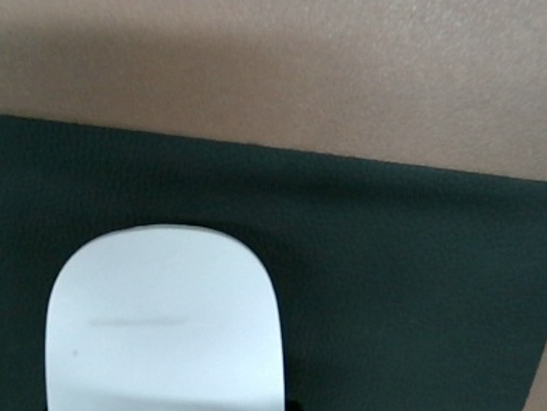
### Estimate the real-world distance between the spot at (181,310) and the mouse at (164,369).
1.6 centimeters

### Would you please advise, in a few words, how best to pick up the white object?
Please grip its sides gently.

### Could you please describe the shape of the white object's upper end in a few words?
Smoothly rounded, like an arch.

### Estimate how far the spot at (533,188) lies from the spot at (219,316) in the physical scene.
8.6 centimeters

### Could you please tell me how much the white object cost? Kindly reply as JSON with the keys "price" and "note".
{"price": null, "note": "Sorry, the price cannot be told from the photo."}

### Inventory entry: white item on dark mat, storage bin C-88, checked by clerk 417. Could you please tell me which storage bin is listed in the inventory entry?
The listed storage bin is C-88.

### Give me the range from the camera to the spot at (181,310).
13.4 centimeters

